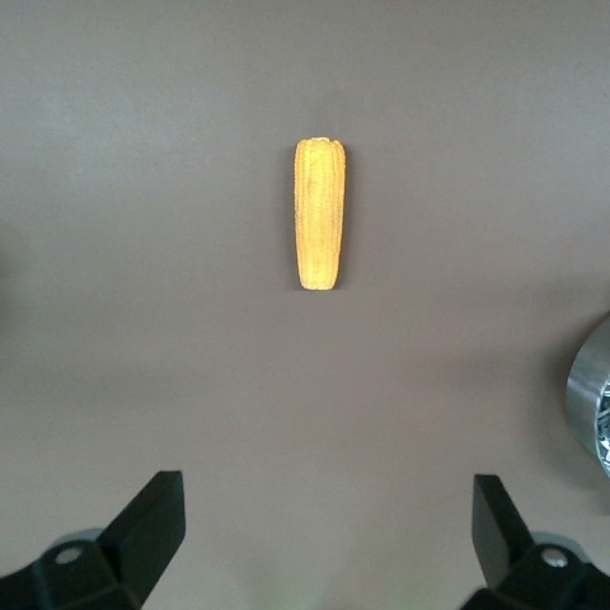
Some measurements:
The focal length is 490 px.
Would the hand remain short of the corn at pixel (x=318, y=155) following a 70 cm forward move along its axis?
no
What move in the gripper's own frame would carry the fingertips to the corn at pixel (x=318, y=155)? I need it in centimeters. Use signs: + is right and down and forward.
[-3.2, -17.0, 33.8]
